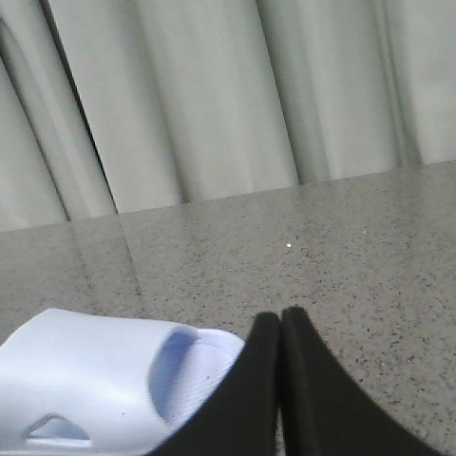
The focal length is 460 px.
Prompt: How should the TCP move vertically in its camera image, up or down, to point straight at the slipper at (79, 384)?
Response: Down.

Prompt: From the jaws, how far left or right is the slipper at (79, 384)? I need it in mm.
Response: Left: 94 mm.

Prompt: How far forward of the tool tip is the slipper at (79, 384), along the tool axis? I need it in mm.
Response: 80 mm.

